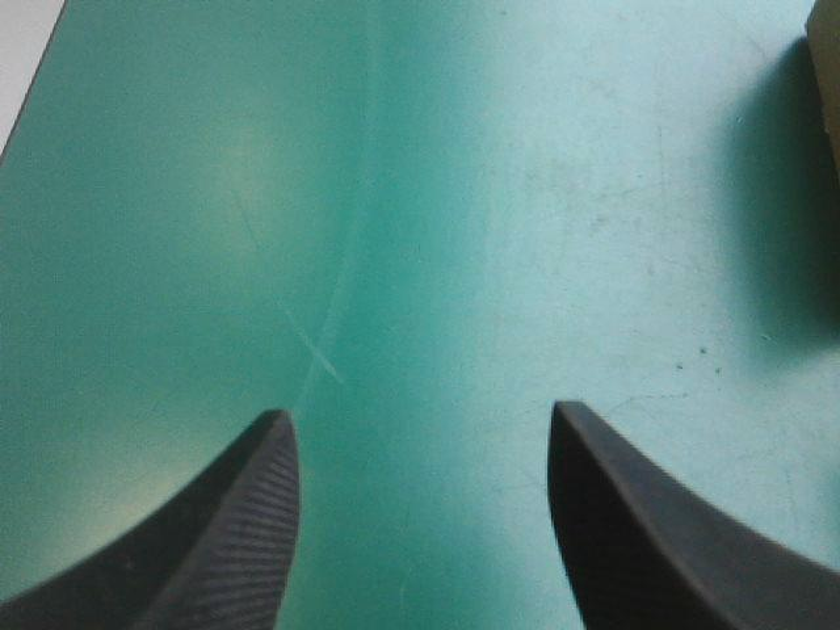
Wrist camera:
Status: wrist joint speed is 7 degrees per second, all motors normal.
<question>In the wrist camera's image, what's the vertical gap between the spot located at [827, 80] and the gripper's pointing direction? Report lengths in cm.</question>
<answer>5.0 cm up</answer>
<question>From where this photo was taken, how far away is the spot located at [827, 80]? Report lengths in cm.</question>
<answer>33.3 cm</answer>
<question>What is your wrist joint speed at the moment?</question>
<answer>7 degrees per second</answer>
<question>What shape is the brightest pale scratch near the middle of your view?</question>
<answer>It is a short, straight, slanted line.</answer>
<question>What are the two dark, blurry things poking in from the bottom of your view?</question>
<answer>Your gripper's fingers</answer>
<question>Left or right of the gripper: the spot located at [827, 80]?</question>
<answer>right</answer>
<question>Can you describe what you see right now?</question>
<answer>I see a scuffed teal-green surface with my two dark gripper fingers at the bottom and part of a brownish object at the right edge.</answer>
